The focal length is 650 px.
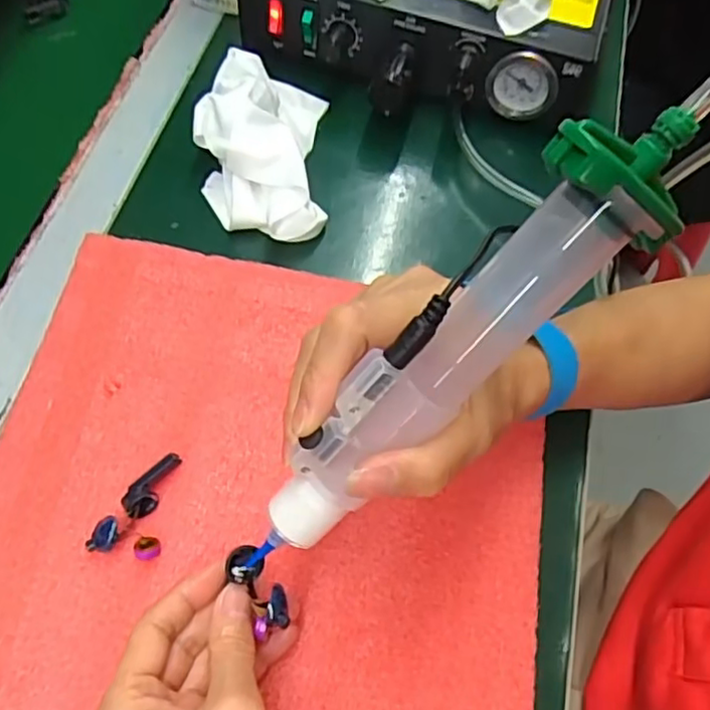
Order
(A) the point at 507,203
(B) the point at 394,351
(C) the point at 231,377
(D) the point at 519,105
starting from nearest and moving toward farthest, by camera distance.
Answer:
(B) the point at 394,351 → (C) the point at 231,377 → (A) the point at 507,203 → (D) the point at 519,105

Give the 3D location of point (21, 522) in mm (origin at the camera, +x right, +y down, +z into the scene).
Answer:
(-153, 77, 290)

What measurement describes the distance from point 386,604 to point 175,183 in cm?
28.6

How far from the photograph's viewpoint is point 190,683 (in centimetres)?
25.1

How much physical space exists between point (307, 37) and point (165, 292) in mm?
209

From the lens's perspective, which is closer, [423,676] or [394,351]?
[394,351]

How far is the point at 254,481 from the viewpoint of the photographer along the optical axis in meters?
0.312

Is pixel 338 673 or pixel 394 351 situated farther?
pixel 338 673

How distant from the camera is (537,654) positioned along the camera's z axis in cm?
28.4

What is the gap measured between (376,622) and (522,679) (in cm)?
6.8

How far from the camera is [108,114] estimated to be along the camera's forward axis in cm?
44.3

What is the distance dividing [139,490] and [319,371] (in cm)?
13.4

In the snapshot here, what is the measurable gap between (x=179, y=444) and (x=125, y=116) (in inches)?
9.63

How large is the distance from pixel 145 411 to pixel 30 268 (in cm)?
12.2

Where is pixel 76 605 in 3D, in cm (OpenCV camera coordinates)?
(-12.2, 11.0, 27.5)

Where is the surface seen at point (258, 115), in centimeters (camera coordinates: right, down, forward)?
(-5.7, -13.9, 39.7)

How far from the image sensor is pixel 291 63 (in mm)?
468

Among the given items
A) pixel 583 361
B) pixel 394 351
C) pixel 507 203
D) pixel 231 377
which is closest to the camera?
pixel 394 351

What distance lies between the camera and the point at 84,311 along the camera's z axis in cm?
35.2

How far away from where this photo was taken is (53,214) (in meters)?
0.397

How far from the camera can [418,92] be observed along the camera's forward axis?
1.485 ft

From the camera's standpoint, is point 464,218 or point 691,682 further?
point 464,218

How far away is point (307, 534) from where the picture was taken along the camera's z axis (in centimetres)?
23.8
